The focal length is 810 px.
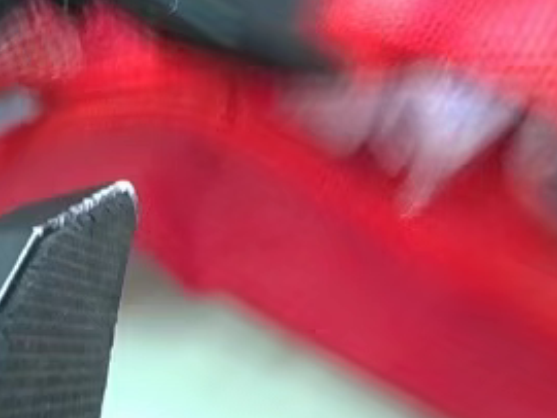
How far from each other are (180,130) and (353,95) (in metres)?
0.043

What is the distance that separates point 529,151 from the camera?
18.0 centimetres

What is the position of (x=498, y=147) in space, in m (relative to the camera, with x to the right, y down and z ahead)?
(0.051, -0.015, 0.186)

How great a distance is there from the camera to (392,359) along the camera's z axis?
0.638 ft

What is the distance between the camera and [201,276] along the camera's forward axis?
210mm

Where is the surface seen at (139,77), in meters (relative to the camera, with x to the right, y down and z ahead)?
(-0.034, -0.032, 0.195)

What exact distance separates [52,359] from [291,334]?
0.135 metres

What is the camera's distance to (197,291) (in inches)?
8.48

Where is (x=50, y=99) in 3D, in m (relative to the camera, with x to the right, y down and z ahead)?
(-0.057, -0.027, 0.202)

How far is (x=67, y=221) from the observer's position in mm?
84

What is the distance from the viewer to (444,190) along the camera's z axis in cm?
19.1

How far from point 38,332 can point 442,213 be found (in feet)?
0.427

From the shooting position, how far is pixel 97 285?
3.57 inches

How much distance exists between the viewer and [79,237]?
0.282ft

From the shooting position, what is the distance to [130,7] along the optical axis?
0.594 feet

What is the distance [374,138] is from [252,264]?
0.145ft
